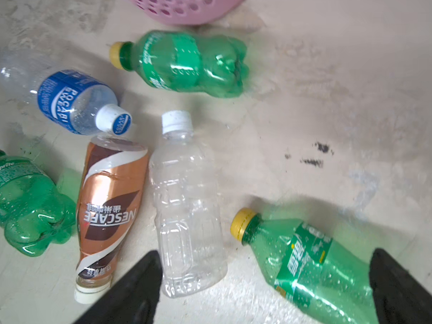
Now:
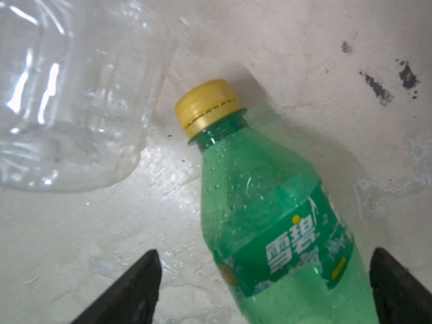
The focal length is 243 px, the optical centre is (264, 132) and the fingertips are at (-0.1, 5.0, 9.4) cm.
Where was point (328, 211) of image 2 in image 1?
[307, 234]
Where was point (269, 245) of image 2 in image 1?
[288, 264]
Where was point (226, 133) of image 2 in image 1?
[254, 229]
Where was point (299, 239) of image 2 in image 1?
[297, 253]
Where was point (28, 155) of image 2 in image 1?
[190, 277]
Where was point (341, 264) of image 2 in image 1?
[323, 254]
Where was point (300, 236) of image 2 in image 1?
[297, 252]
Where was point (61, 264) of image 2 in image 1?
out of view
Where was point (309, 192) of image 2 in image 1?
[294, 231]
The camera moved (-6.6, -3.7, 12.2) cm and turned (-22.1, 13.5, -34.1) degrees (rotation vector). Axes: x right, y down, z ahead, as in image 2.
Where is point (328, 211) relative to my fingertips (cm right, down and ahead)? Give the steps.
In image 1: (307, 234)
Lens distortion: small
Corrected for the turn = (307, 234) rotated by (22.1, -13.5, 34.1) degrees = (217, 130)
Parallax in x = 217 - 328 = -111 px
Pixels from centre = 217 - 264 = -47 px
Depth = (focal length * move right - pixels from centre * move ahead) / parallax = (243 * (-6.6) - (-47) * 12.2) / (-111) = (-1603.8 - (-573.4)) / (-111) = -1030.4 / (-111) = 9.3 cm
Right of the camera ≈ 2.4 cm
Down from the camera ≈ 2.8 cm
Offset = (right, down, depth) - fingertips = (2.4, 2.8, 9.3) - (-0.1, 5.0, 9.4) = (2.5, -2.2, -0.1) cm
Between the fingers? no
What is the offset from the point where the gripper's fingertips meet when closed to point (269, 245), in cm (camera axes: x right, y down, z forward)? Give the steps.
In image 1: (288, 264)
Lens distortion: small
Corrected for the turn = (288, 264) rotated by (22.1, -13.5, 34.1) degrees = (187, 142)
Parallax in y = 142 - 245 = -103 px
Pixels from centre = 142 - 132 = 10 px
Depth = (focal length * move down - pixels from centre * move ahead) / parallax = (243 * (-3.7) - 10 * 12.2) / (-103) = (-899.1 - 122) / (-103) = -1021.1 / (-103) = 9.9 cm
Right of the camera ≈ 0.2 cm
Down from the camera ≈ 4.3 cm
Offset = (right, down, depth) - fingertips = (0.2, 4.3, 9.9) - (-0.1, 5.0, 9.4) = (0.3, -0.7, 0.5) cm
Between the fingers? maybe
